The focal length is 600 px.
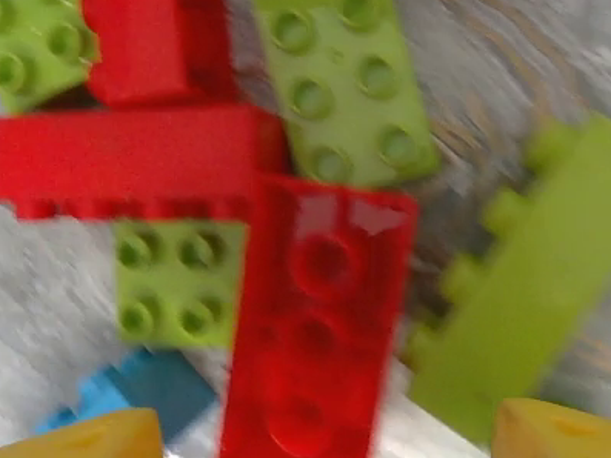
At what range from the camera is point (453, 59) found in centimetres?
14.0

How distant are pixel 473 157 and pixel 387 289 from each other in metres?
0.044

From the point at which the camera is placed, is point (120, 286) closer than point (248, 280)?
No

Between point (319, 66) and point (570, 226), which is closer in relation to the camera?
point (570, 226)

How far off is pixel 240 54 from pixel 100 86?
39mm

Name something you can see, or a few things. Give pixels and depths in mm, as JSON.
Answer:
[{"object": "long red brick", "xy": [319, 341], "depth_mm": 121}]

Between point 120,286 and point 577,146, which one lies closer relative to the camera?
point 577,146

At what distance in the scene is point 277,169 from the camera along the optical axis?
0.434 ft

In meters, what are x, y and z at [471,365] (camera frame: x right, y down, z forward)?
(0.031, 0.025, 0.112)

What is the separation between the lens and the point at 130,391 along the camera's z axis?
135mm

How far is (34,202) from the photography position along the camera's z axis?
0.136 meters

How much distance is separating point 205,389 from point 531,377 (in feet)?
0.274

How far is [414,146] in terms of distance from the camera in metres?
0.132

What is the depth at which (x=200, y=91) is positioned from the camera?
130 mm

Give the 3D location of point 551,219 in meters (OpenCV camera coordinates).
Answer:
(0.045, -0.002, 0.107)

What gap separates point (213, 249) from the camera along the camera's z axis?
5.64 inches

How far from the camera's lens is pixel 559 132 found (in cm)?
10.9

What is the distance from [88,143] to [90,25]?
27mm
